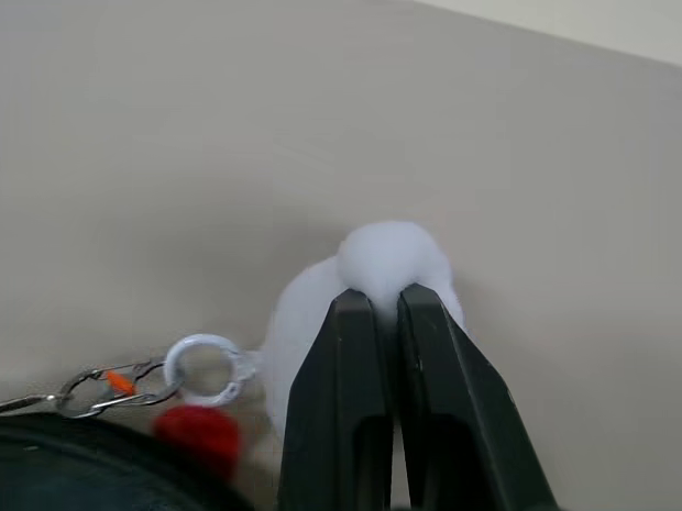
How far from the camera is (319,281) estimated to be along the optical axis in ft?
0.344

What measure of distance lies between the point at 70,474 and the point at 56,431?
13 millimetres

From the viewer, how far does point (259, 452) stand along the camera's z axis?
0.128m

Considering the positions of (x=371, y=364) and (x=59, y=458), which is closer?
(x=371, y=364)

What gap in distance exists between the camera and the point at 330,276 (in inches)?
4.06

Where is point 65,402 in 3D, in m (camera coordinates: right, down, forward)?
(-0.085, 0.046, 0.132)

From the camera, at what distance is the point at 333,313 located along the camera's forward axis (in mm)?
79

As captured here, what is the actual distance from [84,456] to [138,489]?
18 mm

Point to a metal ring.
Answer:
(206, 366)

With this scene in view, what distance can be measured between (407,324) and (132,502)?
96mm

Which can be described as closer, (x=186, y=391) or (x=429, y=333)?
(x=429, y=333)

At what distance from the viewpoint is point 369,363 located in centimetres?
6.6

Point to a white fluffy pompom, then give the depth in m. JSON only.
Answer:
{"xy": [372, 269], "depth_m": 0.089}

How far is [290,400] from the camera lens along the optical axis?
2.60 inches

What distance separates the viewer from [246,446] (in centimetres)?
12.8

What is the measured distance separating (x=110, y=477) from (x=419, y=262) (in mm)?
103

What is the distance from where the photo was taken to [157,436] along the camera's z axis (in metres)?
0.126

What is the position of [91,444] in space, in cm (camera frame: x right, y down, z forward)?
(-7.0, 5.3, 12.0)
